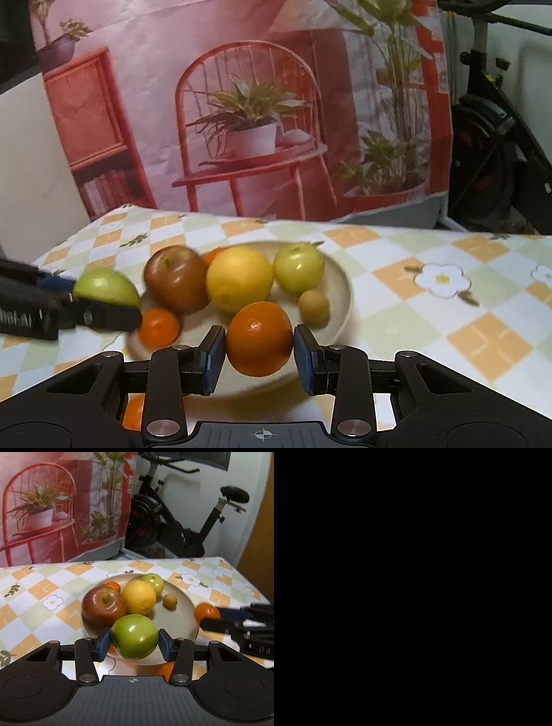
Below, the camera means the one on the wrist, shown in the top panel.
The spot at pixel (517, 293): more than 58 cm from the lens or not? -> No.
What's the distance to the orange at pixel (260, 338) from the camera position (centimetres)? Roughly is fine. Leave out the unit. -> 13
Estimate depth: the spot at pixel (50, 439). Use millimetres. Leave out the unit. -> 39
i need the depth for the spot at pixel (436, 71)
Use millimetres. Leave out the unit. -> 935
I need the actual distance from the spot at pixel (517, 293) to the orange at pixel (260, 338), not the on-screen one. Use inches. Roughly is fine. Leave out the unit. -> 10
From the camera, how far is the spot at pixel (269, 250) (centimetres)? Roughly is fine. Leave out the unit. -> 34
